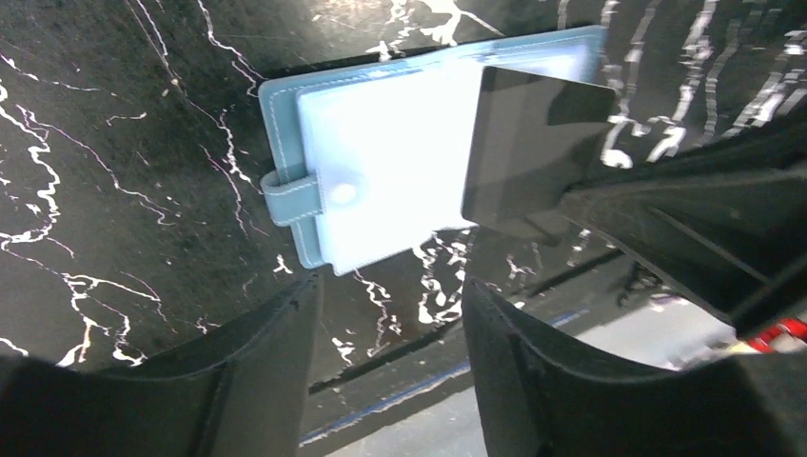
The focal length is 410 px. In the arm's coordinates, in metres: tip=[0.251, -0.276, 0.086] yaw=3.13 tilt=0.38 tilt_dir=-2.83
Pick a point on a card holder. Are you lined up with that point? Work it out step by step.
Card holder: at (371, 123)
Where the gripper would land: (349, 198)
Offset right in the picture: about 0.013 m
Offset up in the picture: about 0.033 m
Picture right, in the arm's axes = (cos(yaw), sin(yaw)) = (cos(3.13), sin(3.13)) = (-1.000, 0.012)
Picture up, in the arm's axes = (-sin(yaw), cos(yaw)) = (-0.012, -1.000)
Move = offset right * picture right + offset up * picture up = 0.013 * (-1.000, 0.012) + 0.033 * (-0.012, -1.000) = (-0.013, -0.033) m
Goal = tip + move = (0.251, -0.276) + (-0.013, -0.033) = (0.238, -0.309) m
Length of the move = sqrt((-0.013)^2 + (-0.033)^2) = 0.035 m
Lined up (within 0.02 m)? 0.035 >= 0.02, so no
